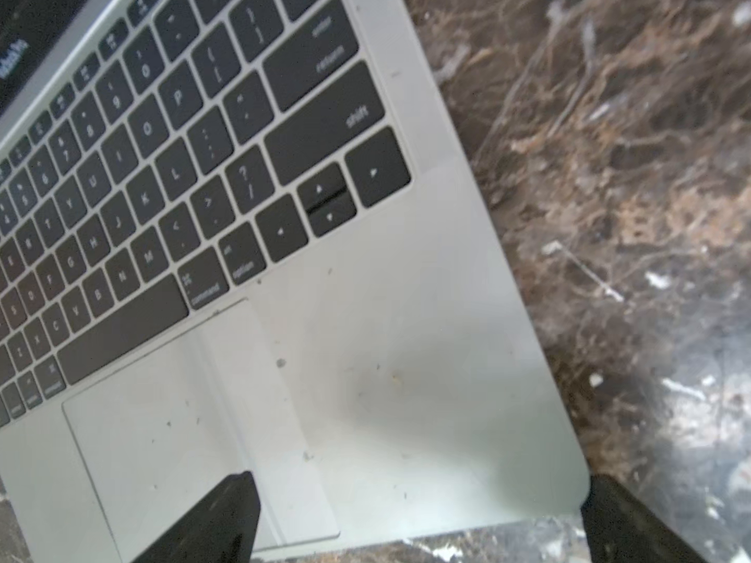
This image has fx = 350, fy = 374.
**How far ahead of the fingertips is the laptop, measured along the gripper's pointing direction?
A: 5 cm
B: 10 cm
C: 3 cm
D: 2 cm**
A

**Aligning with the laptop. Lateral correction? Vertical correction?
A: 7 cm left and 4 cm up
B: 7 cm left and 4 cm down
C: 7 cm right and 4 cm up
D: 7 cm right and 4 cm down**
A

